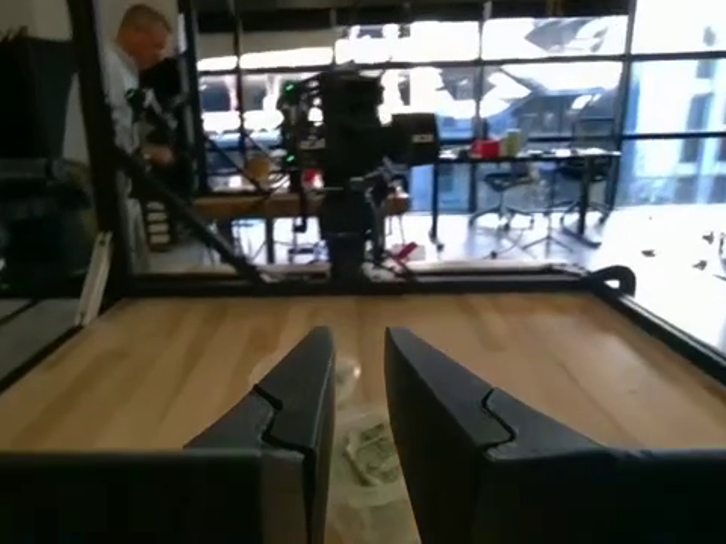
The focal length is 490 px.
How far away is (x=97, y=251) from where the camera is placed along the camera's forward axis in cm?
71.4

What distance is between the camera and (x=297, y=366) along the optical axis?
0.083m

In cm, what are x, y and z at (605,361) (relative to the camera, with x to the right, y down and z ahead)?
(26.1, 9.8, 55.5)

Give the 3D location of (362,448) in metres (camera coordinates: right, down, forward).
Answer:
(-0.001, 0.111, 0.312)

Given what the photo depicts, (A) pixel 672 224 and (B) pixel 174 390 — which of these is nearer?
(B) pixel 174 390

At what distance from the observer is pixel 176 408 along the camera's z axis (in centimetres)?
45.2

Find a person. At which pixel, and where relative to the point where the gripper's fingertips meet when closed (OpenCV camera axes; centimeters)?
[121, 83], offset (-36.6, -30.4, 60.4)

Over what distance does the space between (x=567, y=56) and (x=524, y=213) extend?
4.551 ft

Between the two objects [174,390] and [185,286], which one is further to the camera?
[185,286]

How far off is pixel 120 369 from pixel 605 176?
4.823 metres

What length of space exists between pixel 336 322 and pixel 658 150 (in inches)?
190.43

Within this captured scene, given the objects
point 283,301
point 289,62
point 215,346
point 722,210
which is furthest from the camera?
point 722,210

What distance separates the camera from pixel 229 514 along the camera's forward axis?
0.113 ft

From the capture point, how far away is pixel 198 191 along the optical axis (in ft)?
6.184

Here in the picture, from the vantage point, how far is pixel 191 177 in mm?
1806

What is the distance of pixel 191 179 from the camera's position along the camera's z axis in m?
1.806

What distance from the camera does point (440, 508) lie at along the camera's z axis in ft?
0.249

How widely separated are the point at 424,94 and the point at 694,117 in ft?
7.705
